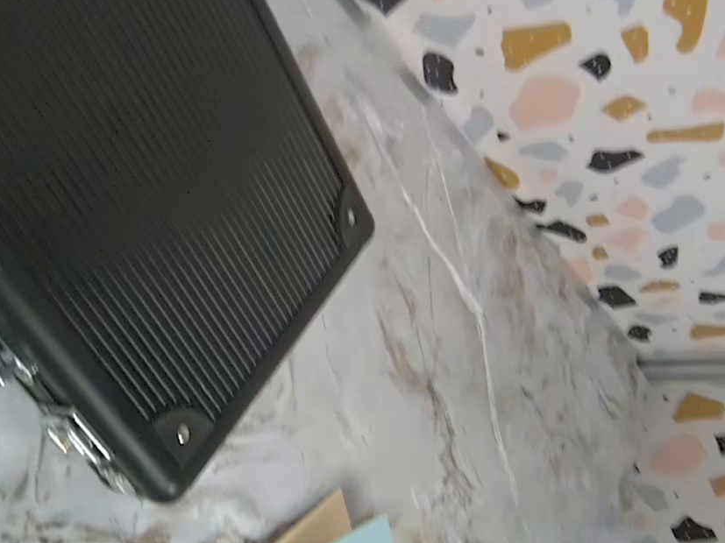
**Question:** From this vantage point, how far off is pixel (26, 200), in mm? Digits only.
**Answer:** 197

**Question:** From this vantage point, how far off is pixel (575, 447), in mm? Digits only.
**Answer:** 708

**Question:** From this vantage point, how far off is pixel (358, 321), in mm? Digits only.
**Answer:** 440

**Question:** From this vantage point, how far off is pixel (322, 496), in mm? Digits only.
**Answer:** 395

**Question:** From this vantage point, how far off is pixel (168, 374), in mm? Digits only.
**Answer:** 237

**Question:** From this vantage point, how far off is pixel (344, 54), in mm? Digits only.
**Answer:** 455

